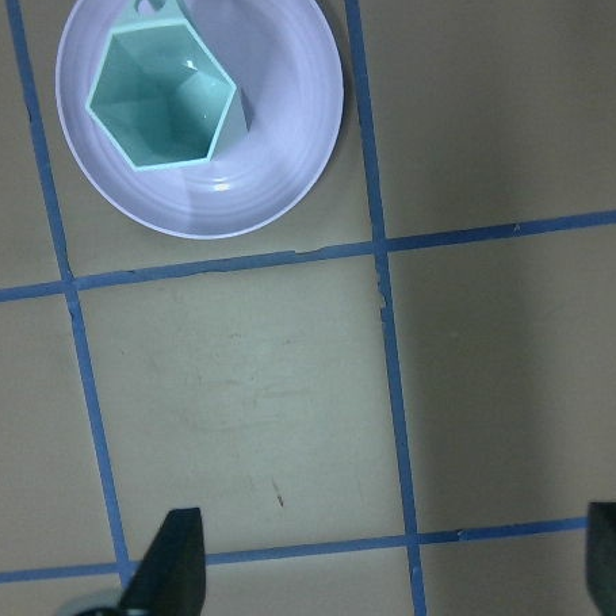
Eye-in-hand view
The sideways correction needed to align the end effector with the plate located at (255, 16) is 3.0 inches left.
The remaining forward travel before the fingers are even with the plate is 12.1 inches.
